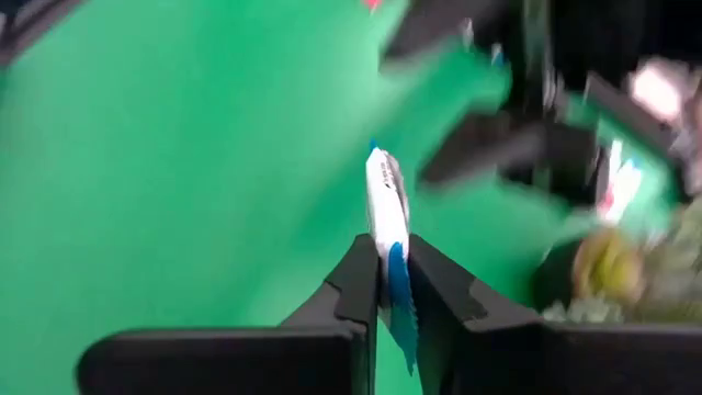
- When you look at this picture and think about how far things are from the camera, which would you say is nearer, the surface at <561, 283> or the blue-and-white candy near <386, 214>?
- The blue-and-white candy near <386, 214>.
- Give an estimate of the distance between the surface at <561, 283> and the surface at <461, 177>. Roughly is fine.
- 10 inches.
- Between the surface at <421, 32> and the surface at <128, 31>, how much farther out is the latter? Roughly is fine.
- 6 inches.
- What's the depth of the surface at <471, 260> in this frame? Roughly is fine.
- 13 inches.
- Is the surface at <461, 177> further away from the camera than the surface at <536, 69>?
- Nope.
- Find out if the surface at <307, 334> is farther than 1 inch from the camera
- Yep.
